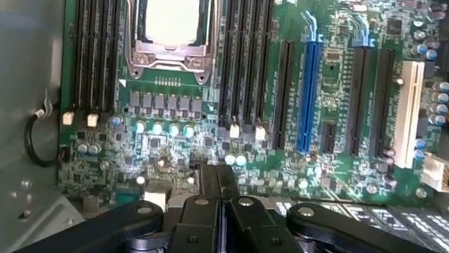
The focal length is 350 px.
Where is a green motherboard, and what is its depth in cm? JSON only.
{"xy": [252, 32], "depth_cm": 28.7}
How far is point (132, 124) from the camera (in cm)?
30.1
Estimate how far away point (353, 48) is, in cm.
28.9
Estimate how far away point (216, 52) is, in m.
0.290
